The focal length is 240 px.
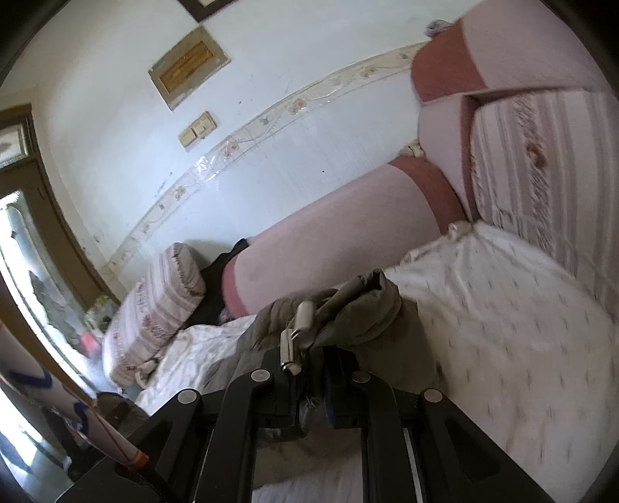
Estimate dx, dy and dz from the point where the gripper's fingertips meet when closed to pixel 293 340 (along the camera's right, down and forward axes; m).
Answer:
(-0.006, -0.007, -0.035)

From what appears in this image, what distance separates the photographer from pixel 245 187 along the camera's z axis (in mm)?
876

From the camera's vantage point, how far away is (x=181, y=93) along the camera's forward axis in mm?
691

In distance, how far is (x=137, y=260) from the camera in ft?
3.57

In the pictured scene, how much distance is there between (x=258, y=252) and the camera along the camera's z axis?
2.530 ft

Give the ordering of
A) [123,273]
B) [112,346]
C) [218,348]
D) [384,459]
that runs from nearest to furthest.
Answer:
[384,459] → [218,348] → [112,346] → [123,273]

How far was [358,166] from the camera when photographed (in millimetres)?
803

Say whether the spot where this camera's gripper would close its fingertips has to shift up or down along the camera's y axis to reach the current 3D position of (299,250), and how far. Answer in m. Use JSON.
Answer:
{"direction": "up", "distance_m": 0.085}

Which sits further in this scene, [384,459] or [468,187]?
[468,187]

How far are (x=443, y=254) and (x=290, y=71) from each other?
801 mm

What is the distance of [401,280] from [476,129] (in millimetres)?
439

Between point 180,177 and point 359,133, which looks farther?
point 180,177

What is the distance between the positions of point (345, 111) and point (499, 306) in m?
0.77

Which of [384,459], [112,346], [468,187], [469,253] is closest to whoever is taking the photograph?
[384,459]

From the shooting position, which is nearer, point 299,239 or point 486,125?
point 486,125

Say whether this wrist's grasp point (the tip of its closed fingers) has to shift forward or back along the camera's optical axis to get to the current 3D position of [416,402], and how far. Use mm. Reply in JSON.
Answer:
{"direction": "back", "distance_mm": 63}

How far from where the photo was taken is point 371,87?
0.65 m

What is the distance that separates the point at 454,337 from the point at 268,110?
891mm

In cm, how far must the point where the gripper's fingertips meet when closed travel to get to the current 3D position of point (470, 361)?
31.9

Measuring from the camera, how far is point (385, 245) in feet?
1.98

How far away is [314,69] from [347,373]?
0.94 m

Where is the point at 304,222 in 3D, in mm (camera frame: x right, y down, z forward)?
(-5, -137, 729)

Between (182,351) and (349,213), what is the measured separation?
0.79 metres

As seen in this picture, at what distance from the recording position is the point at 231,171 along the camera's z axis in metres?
0.85

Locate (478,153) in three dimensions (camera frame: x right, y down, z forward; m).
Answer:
(0.428, -0.282, 0.422)

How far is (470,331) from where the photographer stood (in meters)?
0.32

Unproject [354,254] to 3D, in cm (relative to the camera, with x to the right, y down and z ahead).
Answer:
(13.1, -3.2, 62.5)
